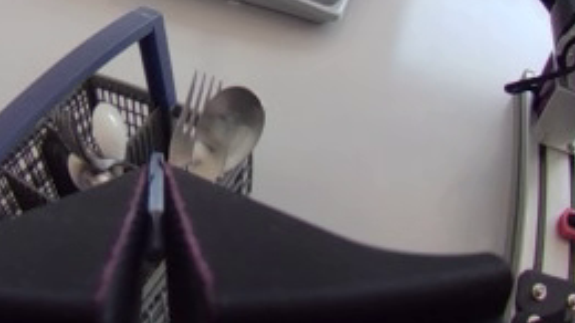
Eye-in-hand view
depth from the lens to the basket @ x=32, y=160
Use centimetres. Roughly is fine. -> Estimated at 35cm.
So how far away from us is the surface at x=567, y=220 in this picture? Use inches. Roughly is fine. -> Roughly 17in.
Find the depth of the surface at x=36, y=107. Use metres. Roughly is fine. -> It's about 0.22m away.
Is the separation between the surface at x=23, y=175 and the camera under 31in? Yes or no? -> Yes
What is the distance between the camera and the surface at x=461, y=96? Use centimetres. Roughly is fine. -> About 58cm from the camera.
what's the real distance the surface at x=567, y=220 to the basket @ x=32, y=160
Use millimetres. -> Straight line: 478mm.
